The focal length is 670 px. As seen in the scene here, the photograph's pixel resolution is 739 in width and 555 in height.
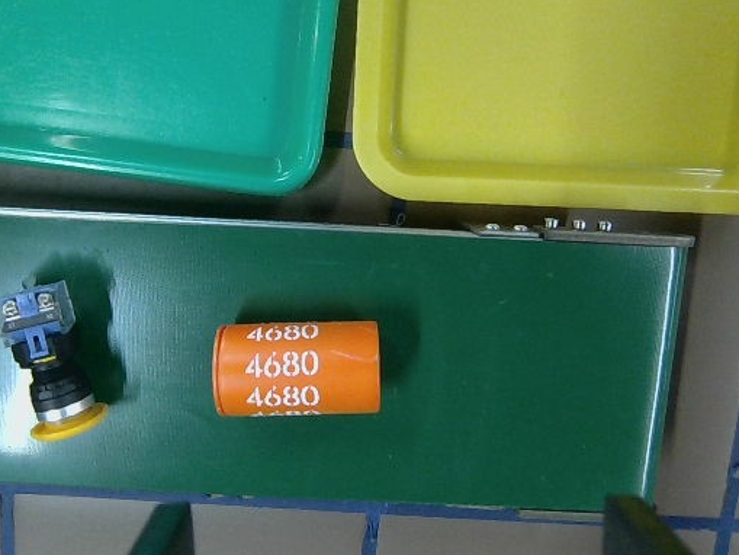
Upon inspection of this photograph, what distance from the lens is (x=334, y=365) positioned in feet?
1.048

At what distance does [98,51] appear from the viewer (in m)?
0.390

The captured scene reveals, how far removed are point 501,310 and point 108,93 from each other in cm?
26.2

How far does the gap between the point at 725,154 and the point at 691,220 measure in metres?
0.043

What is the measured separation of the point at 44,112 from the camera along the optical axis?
39.5cm

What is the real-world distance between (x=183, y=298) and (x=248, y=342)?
0.172ft

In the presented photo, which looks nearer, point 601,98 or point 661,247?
point 661,247

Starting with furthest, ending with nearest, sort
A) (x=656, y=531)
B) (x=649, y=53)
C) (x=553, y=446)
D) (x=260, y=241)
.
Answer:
(x=649, y=53)
(x=553, y=446)
(x=260, y=241)
(x=656, y=531)

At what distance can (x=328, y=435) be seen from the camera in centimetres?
36.8

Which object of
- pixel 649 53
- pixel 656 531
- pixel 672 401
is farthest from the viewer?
pixel 672 401

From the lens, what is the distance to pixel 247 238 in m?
0.346

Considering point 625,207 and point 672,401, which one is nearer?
point 625,207

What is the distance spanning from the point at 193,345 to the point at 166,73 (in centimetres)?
16.4

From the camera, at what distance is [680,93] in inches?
15.93

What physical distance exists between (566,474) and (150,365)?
0.235 m

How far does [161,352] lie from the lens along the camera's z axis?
0.357 metres

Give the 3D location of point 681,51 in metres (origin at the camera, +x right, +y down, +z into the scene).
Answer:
(0.185, -0.134, 0.400)

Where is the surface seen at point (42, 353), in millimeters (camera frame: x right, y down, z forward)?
(-165, 39, 335)

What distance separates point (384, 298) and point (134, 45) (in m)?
0.211

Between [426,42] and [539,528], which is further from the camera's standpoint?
[539,528]

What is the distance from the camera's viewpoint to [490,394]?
1.202 ft

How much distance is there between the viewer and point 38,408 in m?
0.343

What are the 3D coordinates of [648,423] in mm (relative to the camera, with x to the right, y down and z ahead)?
(152, 80, 372)
